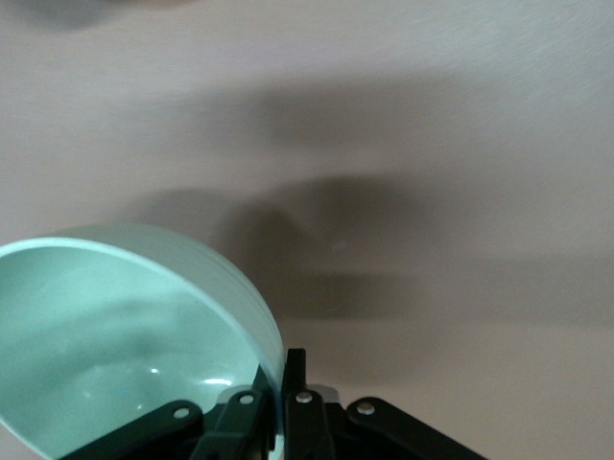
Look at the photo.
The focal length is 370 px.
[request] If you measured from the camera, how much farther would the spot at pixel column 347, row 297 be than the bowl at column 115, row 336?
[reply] 4.0 cm.
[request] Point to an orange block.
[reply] Not found.
